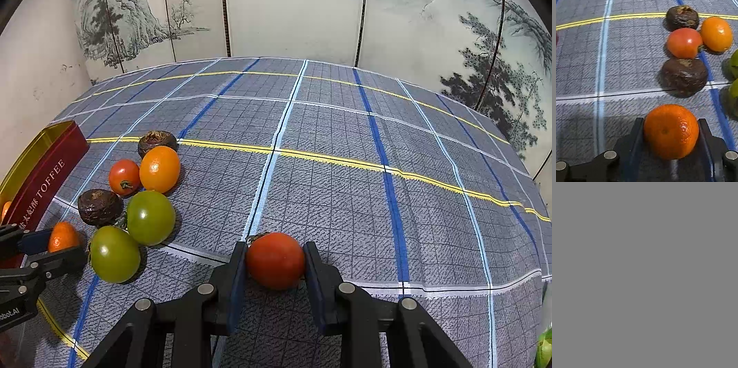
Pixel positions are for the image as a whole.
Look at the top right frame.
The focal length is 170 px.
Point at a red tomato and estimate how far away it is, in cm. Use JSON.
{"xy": [684, 42], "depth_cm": 15.0}
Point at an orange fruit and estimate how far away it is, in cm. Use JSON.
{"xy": [717, 34], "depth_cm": 16.0}
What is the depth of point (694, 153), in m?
0.12
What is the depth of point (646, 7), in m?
0.22
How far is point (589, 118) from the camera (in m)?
0.13
